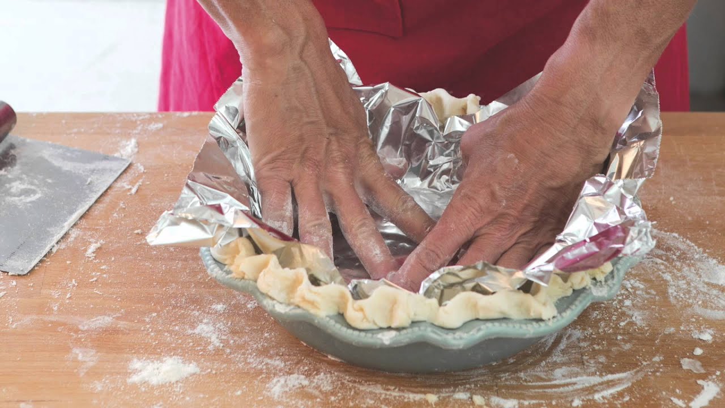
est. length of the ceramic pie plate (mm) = 247
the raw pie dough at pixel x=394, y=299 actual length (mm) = 239
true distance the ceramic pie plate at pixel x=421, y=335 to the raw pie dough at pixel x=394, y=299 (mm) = 28
